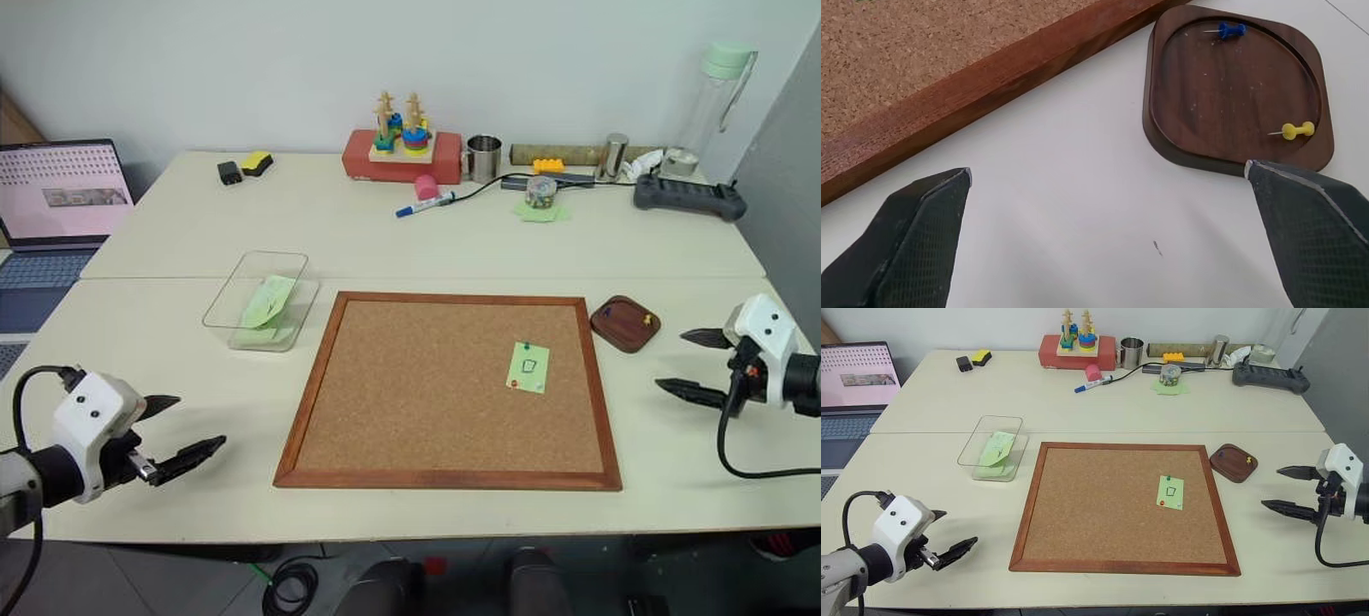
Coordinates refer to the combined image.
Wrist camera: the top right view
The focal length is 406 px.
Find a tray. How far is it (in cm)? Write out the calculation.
Pixel: (1235, 87)
Endpoints: (1145, 77), (1329, 111)
Size in the image = sqrt((1329 - 1145)^2 + (111 - 77)^2) = 187 px
Real size: about 9.2 cm
Depth = focal length * real size / size in the image = 406 * 9.2 / 187 = 20.0 cm
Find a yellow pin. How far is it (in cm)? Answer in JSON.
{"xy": [1296, 131], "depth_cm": 18.2}
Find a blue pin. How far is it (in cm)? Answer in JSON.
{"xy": [1227, 31], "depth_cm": 20.7}
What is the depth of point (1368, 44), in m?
0.242
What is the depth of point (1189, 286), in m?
0.160
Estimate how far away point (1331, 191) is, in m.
0.074
